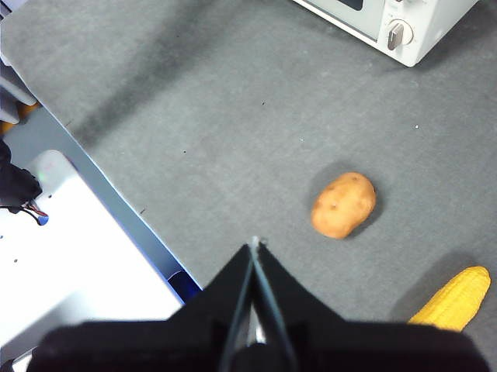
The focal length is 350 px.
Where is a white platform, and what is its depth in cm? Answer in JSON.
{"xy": [71, 270], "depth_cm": 49.7}
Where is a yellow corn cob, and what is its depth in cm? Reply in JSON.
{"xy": [454, 305], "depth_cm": 37.3}
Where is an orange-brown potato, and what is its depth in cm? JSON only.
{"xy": [345, 203], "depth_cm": 41.7}
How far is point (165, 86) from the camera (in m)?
0.592
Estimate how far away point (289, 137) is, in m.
0.524
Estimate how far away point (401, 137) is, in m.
0.497
